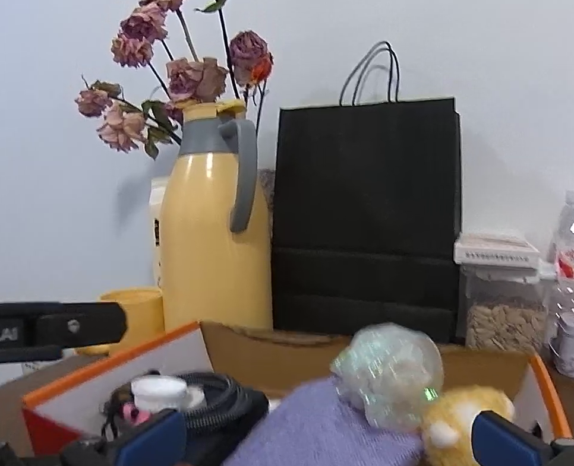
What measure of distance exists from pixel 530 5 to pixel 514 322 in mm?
480

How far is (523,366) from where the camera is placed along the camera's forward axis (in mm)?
320

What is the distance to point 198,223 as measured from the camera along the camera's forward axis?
500mm

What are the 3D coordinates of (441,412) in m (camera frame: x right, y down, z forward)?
(0.084, 0.096, 0.216)

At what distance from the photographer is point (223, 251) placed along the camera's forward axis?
0.499 meters

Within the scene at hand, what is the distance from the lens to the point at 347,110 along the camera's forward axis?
1.896ft

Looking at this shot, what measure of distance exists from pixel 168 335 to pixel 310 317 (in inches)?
9.85

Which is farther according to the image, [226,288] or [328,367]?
[226,288]

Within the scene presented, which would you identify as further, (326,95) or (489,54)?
(326,95)

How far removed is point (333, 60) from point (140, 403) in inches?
23.32

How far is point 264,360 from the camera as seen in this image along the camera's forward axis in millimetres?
415

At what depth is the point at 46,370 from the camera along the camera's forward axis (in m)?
0.489

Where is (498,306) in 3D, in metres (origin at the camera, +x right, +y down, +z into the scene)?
(0.249, 0.081, 0.475)

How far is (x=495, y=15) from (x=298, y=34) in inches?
12.68

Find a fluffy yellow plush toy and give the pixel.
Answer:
(469, 412)

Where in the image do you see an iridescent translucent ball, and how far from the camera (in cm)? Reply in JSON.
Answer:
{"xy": [389, 377], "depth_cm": 23.4}

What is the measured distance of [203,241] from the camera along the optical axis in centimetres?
50.0

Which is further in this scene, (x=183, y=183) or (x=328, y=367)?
(x=183, y=183)

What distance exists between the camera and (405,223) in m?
0.538
